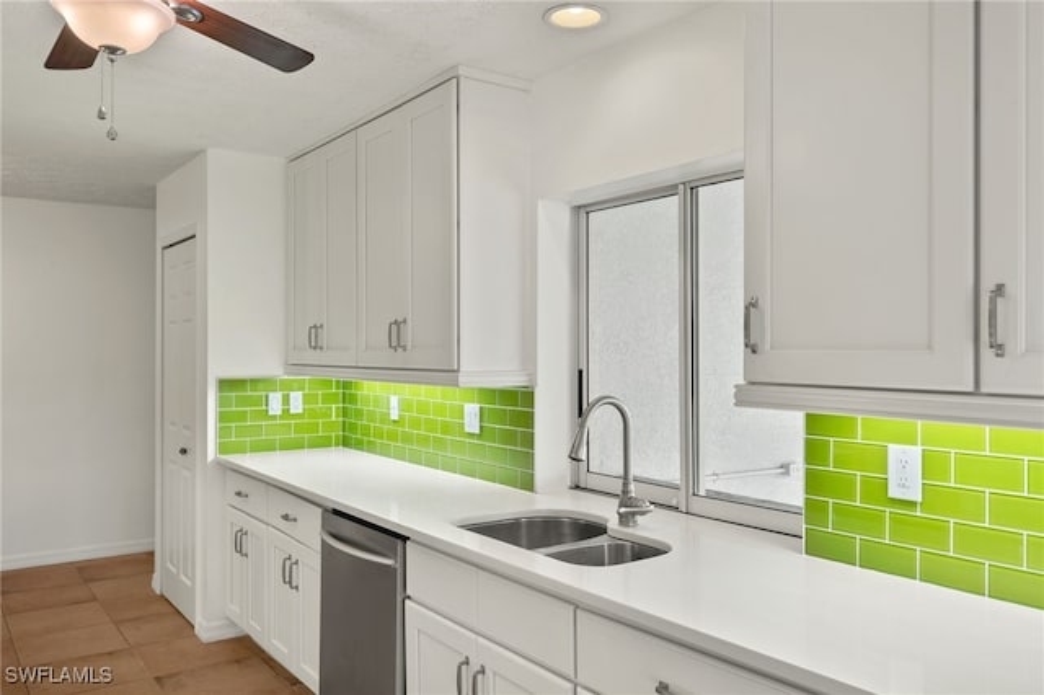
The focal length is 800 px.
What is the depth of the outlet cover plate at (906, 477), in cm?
187.4
